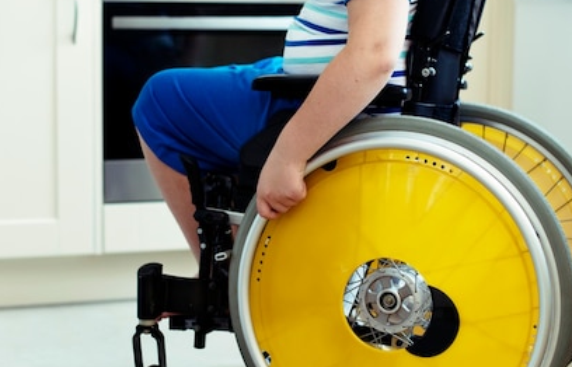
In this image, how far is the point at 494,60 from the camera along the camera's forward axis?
294 cm

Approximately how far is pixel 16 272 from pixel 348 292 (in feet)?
4.23

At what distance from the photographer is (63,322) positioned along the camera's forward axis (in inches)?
104

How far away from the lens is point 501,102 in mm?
2921

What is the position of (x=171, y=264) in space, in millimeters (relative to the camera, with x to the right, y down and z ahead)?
(-275, 194, 2904)

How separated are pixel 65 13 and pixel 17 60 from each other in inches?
5.8

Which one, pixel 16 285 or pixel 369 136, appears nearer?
pixel 369 136

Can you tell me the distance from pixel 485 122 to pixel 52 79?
43.0 inches

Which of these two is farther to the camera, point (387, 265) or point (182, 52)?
point (182, 52)

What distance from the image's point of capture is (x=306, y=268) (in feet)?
5.61

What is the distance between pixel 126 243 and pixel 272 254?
1103 mm

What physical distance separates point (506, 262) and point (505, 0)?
1437 millimetres

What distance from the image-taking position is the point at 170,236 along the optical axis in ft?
9.21

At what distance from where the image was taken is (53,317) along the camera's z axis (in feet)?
8.85

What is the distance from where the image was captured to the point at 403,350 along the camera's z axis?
65.2 inches

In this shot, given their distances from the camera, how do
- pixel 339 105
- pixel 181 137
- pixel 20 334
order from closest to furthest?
pixel 339 105 < pixel 181 137 < pixel 20 334

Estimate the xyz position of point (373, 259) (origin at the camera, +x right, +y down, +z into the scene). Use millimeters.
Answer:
(121, 105, 1661)

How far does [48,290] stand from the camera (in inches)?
110

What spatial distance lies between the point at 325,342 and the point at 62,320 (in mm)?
1113

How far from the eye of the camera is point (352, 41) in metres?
1.58

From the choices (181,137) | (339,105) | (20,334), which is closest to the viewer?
(339,105)

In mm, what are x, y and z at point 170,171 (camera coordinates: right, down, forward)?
(-189, -19, 1971)
